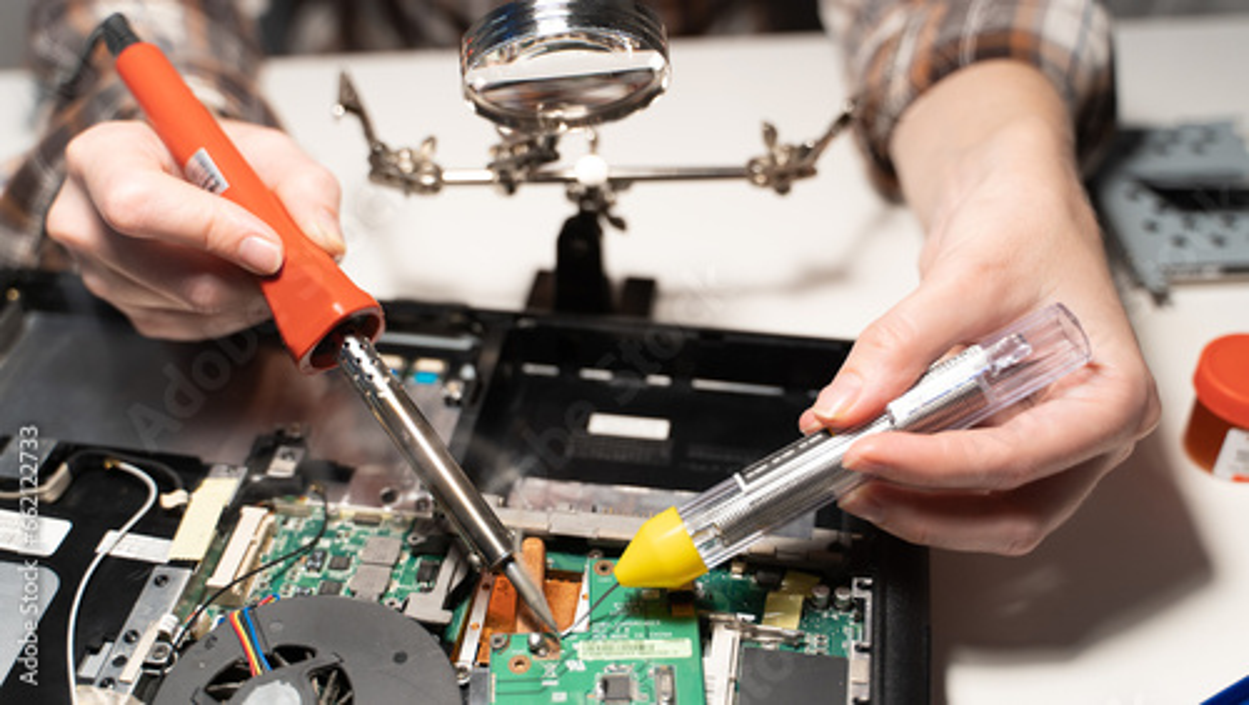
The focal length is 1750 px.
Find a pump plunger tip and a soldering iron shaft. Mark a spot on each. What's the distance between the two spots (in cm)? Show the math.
Pump plunger tip: pixel (660, 556), depth ≈ 47.3 cm
Soldering iron shaft: pixel (435, 466), depth ≈ 48.2 cm
Difference across the image ≈ 6.6 cm
Depth difference = 48.2 − 47.3 = 0.9 cm
Straight-line distance = √(difference across the image² + depth difference²) = √(6.6² + 0.9²) = 6.7 cm
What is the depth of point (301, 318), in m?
0.487
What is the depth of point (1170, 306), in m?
0.638
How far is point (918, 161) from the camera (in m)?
0.640
